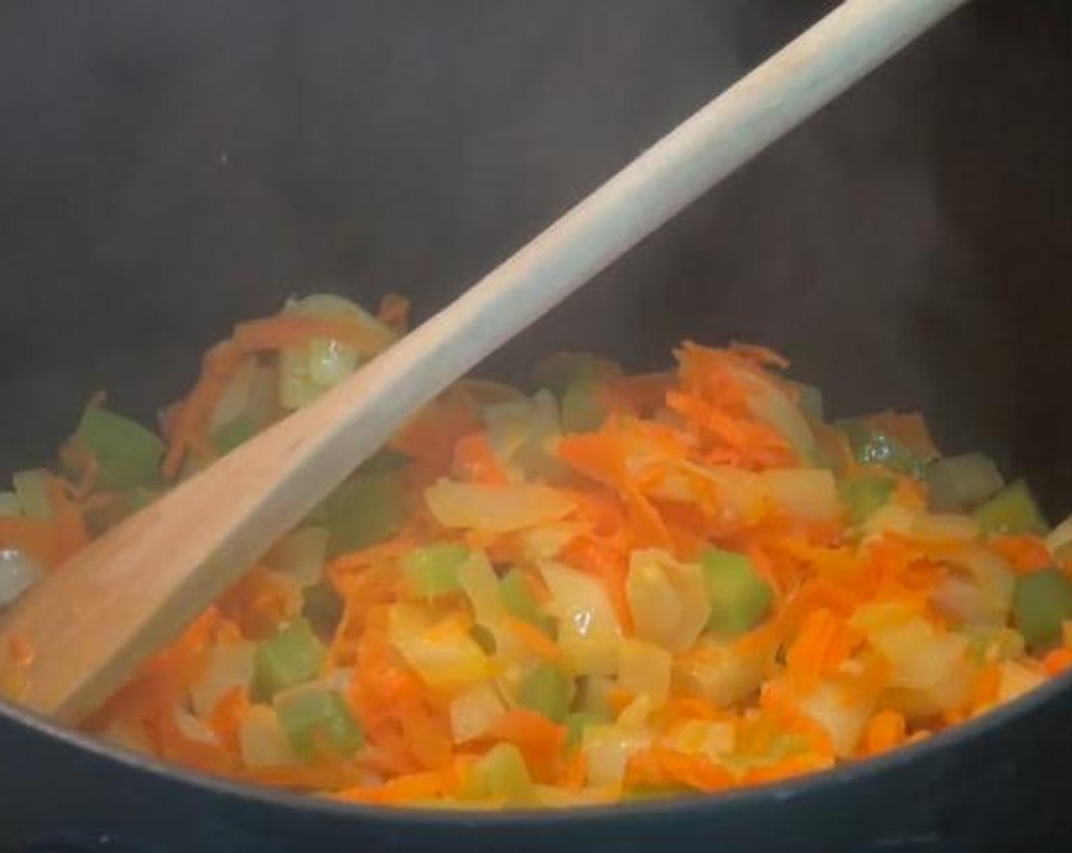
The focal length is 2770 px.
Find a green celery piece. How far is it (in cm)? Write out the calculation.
Position in the image: (119, 449)
Edge pixels: (81, 415), (155, 483)
Size in pixels = sqrt((155 - 81)**2 + (483 - 415)**2) = 100 px
Physical size ~ 1.7 cm
Depth = focal length * physical size / size in pixels = 2770 * 1.7 / 100 = 47.1 cm
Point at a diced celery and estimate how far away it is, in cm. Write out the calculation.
Position in the image: (880, 448)
Edge pixels: (837, 424), (923, 472)
Size in pixels = sqrt((923 - 837)**2 + (472 - 424)**2) = 98 px
Physical size ~ 1.6 cm
Depth = focal length * physical size / size in pixels = 2770 * 1.6 / 98 = 45.2 cm
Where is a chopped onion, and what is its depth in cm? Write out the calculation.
Position in the image: (496, 506)
Edge pixels: (425, 503), (572, 506)
Size in pixels = sqrt((572 - 425)**2 + (506 - 503)**2) = 147 px
Physical size ~ 2.3 cm
Depth = focal length * physical size / size in pixels = 2770 * 2.3 / 147 = 43.3 cm
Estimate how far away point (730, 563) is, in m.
0.420
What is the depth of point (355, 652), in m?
0.418
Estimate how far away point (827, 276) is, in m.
0.470
